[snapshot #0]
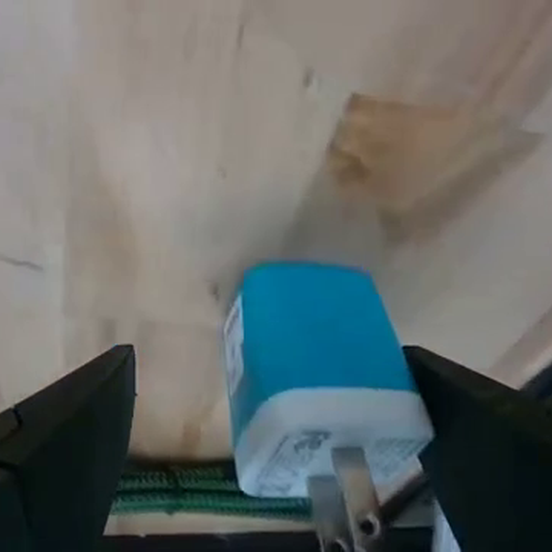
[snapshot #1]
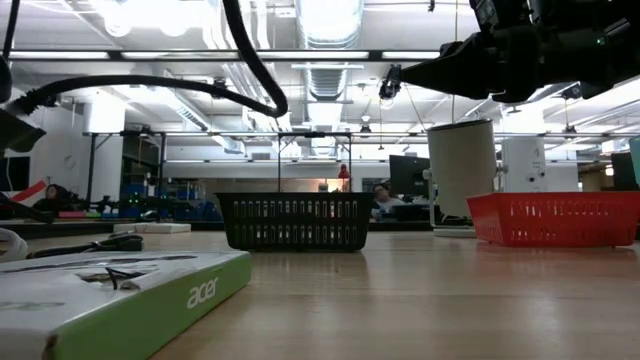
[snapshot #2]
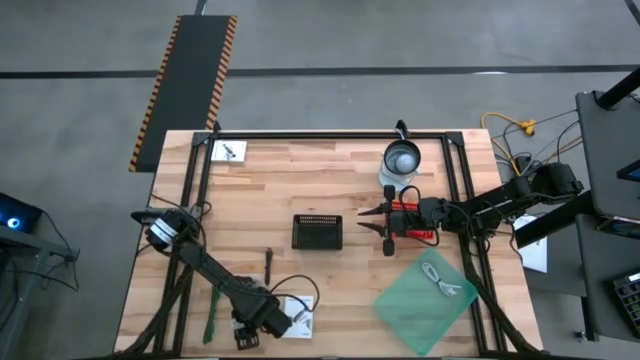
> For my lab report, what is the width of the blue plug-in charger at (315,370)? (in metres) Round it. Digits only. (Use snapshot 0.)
0.03
